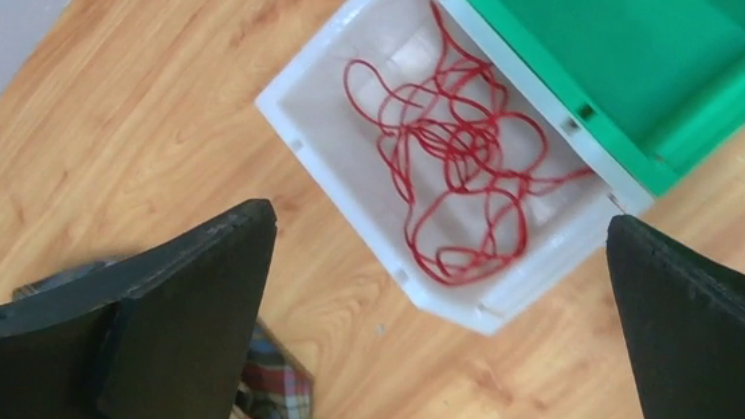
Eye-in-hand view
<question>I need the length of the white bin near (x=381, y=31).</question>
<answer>~18.4 cm</answer>
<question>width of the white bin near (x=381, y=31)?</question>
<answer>~11.8 cm</answer>
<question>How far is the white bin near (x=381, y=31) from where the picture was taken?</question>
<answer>~33.0 cm</answer>
